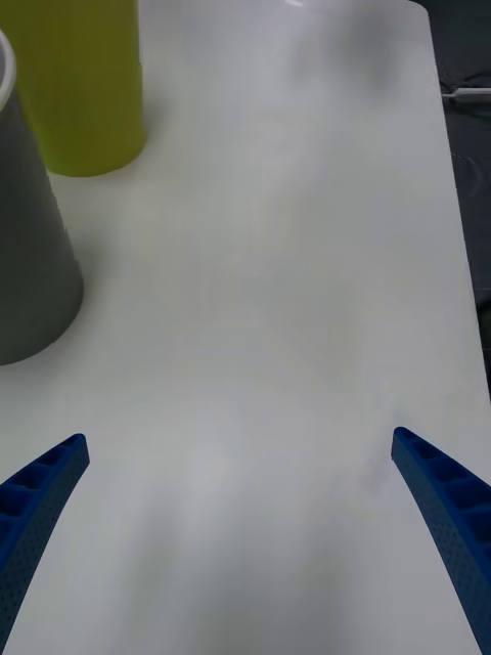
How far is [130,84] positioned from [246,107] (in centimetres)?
19.1

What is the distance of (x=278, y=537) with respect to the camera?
337mm

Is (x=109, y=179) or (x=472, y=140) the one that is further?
(x=472, y=140)

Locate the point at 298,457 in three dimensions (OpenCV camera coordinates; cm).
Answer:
(4.9, 11.7, 36.7)

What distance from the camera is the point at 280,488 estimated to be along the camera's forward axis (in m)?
0.354

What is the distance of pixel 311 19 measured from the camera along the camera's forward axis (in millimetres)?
695

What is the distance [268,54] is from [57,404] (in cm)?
61.6

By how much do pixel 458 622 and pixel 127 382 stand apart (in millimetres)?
346

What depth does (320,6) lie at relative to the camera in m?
0.717

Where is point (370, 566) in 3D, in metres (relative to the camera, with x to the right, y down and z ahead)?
(0.106, 0.197, 0.332)

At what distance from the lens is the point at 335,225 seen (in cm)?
49.0

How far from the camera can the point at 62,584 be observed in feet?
1.033

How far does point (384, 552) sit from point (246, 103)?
584 mm

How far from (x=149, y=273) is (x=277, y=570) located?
1.032 feet

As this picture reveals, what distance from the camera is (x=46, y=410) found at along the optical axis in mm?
374

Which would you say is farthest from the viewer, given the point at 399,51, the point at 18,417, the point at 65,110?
the point at 399,51

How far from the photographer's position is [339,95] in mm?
606

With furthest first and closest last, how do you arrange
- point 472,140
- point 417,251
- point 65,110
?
point 472,140 > point 417,251 > point 65,110

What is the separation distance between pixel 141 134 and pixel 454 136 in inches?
72.67

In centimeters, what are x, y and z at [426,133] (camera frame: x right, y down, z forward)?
(26.5, -28.5, 58.0)

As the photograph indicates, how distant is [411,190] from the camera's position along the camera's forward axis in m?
0.526

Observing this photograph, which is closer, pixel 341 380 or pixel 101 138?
pixel 341 380

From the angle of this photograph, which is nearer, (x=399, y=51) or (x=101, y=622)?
(x=101, y=622)
